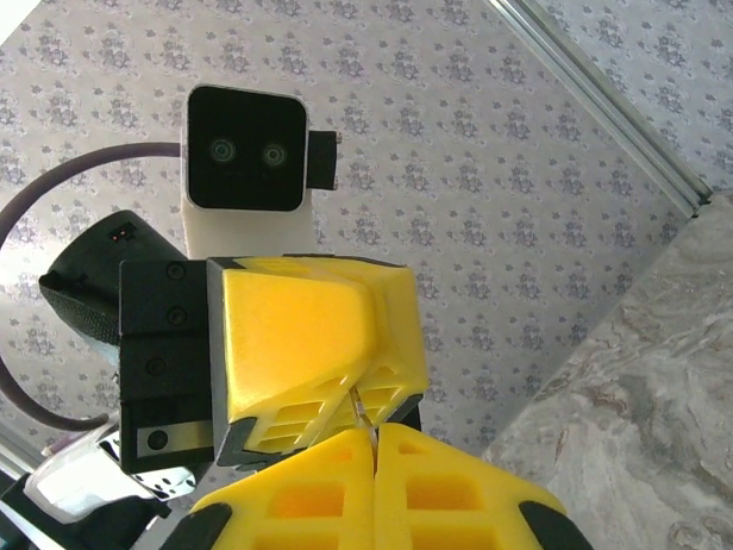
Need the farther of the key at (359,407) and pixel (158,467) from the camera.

Pixel (158,467)

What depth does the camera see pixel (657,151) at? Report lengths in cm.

About 74.8 centimeters

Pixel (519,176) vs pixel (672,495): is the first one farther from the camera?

Yes

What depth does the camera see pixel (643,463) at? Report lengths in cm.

About 47.6 centimeters

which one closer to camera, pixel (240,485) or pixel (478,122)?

Pixel (240,485)

